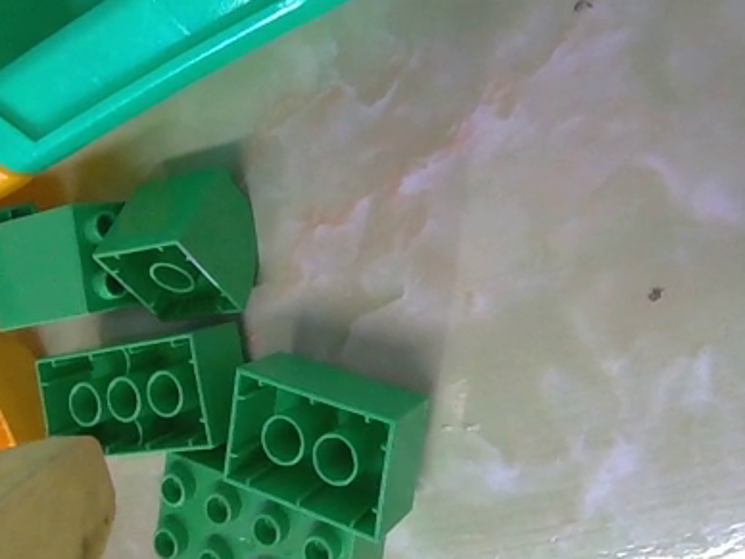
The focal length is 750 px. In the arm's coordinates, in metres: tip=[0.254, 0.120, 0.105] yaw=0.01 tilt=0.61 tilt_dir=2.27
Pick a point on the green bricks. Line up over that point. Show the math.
Green bricks: pixel (308, 450)
Where the gripper would land: (640, 328)
Offset right in the image ≈ -0.081 m
Offset up in the image ≈ -0.032 m
Image right, in the arm's axes = (cos(yaw), sin(yaw)) = (cos(0.01), sin(0.01)) = (1.000, 0.010)
Image up, in the arm's axes = (-sin(yaw), cos(yaw)) = (-0.010, 1.000)
Move = offset right * image right + offset up * image up = -0.081 * (1.000, 0.010) + (-0.032) * (-0.010, 1.000) = (-0.081, -0.033) m
Goal = tip + move = (0.254, 0.120) + (-0.081, -0.033) = (0.173, 0.087) m
Distance to move = sqrt((-0.081)^2 + (-0.033)^2) = 0.087 m
Lined up before the move (within 0.02 m)? 0.087 >= 0.02, so no
